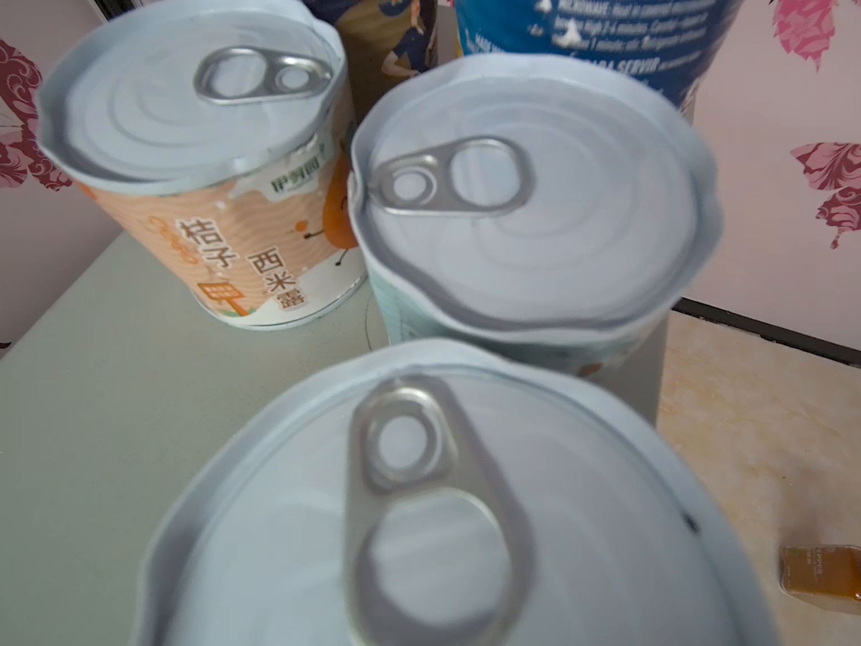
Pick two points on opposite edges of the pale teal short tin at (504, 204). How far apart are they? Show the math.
Physical size ≈ 7.2 cm
Edges: (351, 179), (719, 241)
Size in the image = sqrt((719 - 351)^2 + (241 - 179)^2) = 373 px
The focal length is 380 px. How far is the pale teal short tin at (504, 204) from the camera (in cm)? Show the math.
Depth = focal length * physical size / size in the image = 380 * 7.2 / 373 = 7.3 cm
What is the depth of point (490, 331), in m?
0.063
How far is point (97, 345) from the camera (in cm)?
13.2
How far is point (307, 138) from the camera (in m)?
0.088
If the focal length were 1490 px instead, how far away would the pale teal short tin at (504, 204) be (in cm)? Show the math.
Depth = focal length * physical size / size in the image = 1490 * 7.2 / 373 = 28.8 cm
